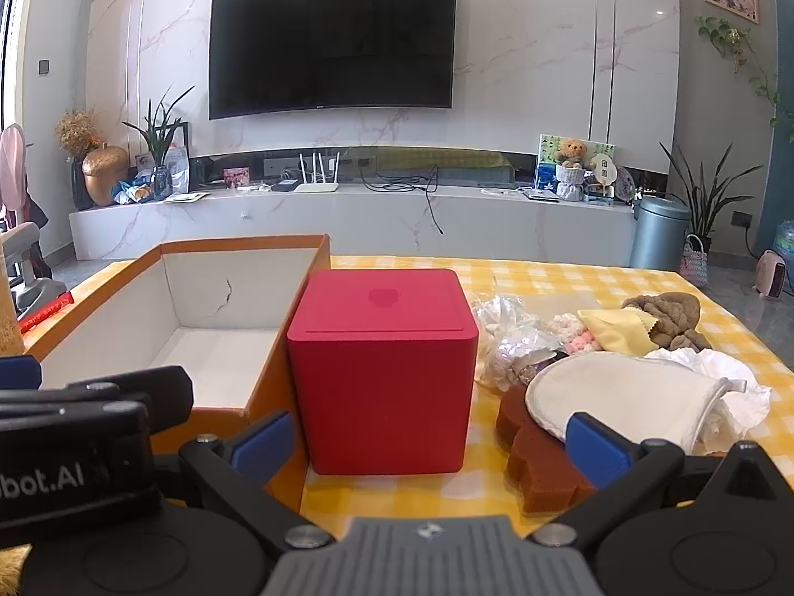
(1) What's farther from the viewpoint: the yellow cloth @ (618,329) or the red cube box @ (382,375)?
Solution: The yellow cloth
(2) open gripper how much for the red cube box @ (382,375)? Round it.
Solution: 11 cm
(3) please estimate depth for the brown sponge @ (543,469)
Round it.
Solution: 26 cm
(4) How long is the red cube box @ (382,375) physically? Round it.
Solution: 16 cm
